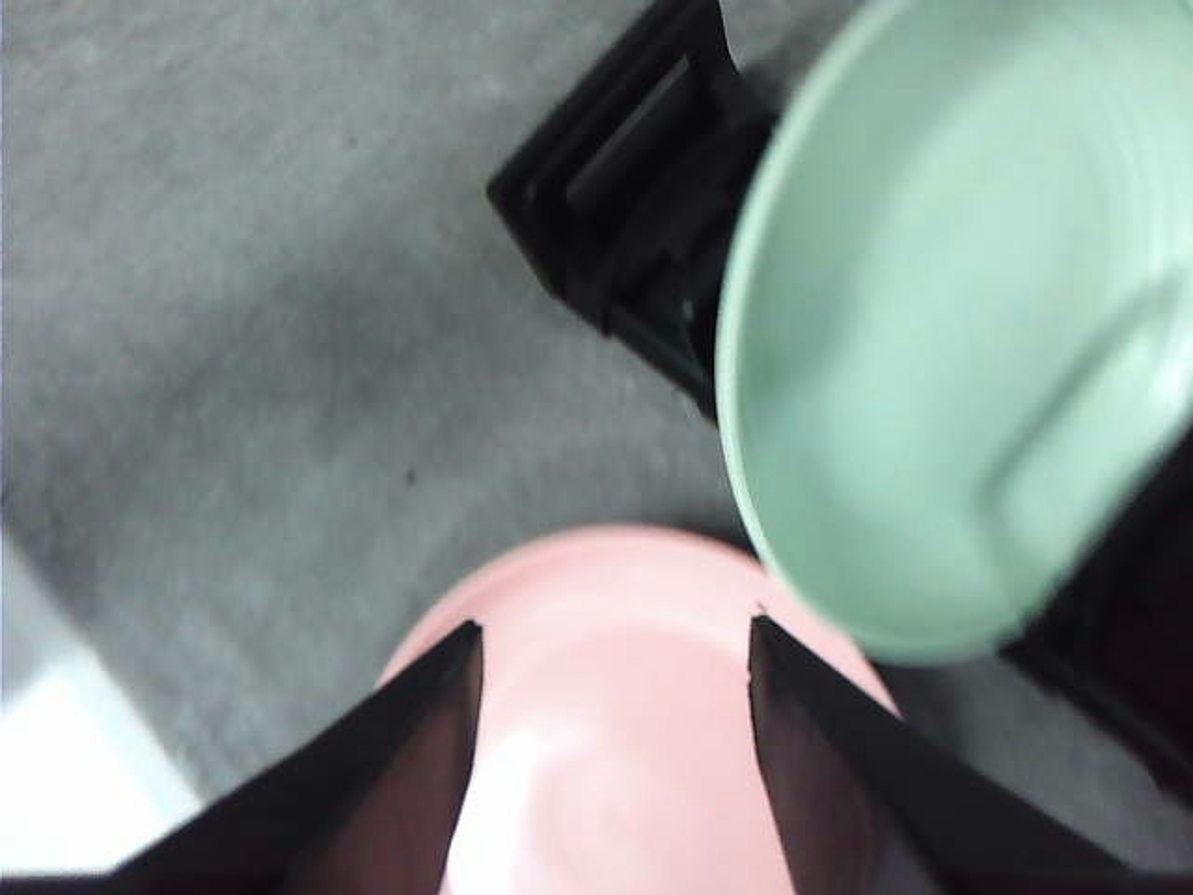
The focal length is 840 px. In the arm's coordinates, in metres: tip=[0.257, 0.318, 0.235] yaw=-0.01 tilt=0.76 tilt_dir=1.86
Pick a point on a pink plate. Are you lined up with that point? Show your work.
Pink plate: at (616, 748)
Spot straight below the gripper: (762, 713)
Error right in the image: about -0.054 m
Error up in the image: about -0.013 m
Image right, in the arm's axes = (cos(yaw), sin(yaw)) = (cos(-0.01), sin(-0.01)) = (1.000, -0.010)
Image up, in the arm's axes = (-sin(yaw), cos(yaw)) = (0.010, 1.000)
Move = error right * image right + error up * image up = -0.054 * (1.000, -0.010) + (-0.013) * (0.010, 1.000) = (-0.054, -0.012) m
Target = tip + move = (0.257, 0.318) + (-0.054, -0.012) = (0.203, 0.306) m
Length of the move = sqrt((-0.054)^2 + (-0.012)^2) = 0.055 m
Lined up (within 0.02 m)? 0.055 >= 0.02, so no
